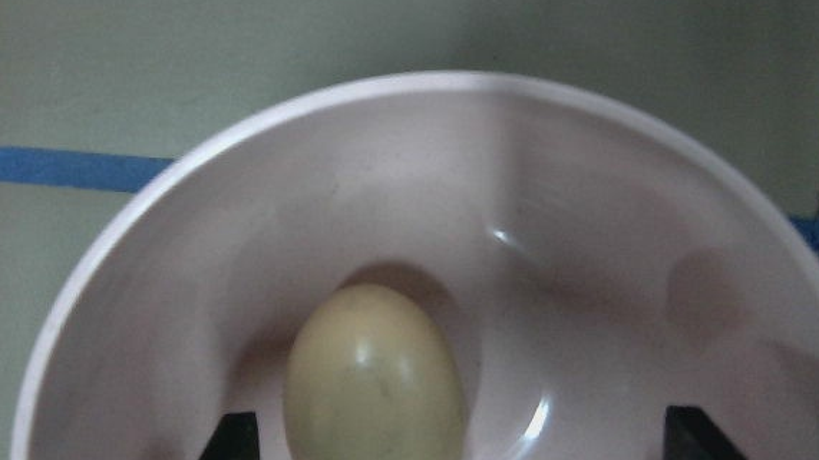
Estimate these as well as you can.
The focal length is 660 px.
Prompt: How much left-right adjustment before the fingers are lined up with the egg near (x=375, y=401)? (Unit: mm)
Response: 19 millimeters to the left

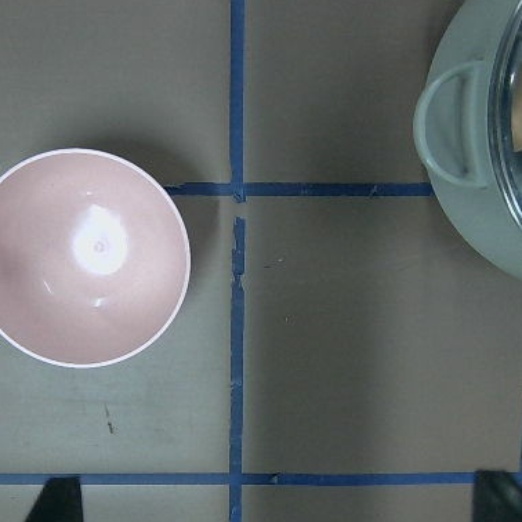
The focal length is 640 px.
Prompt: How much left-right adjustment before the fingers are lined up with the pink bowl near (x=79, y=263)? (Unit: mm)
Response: 123 millimeters to the left

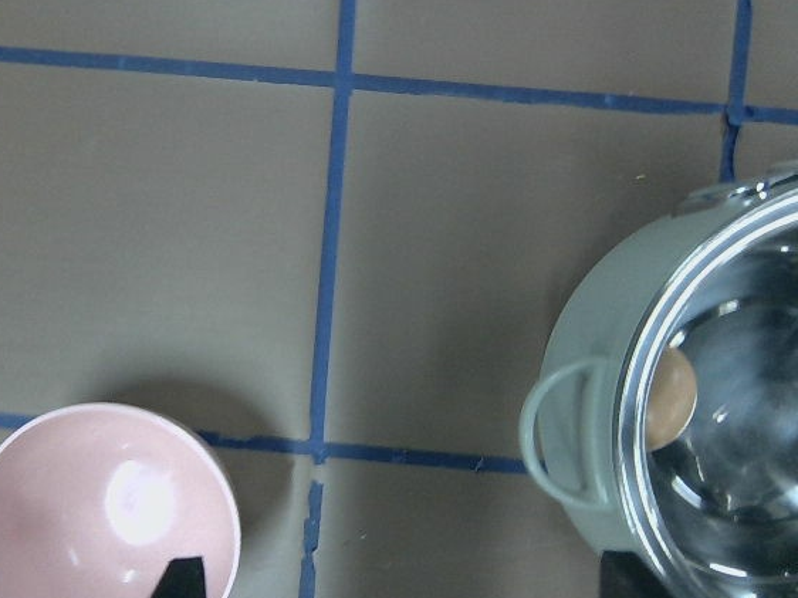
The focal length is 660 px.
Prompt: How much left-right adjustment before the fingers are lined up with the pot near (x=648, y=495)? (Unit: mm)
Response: 121 millimeters to the right

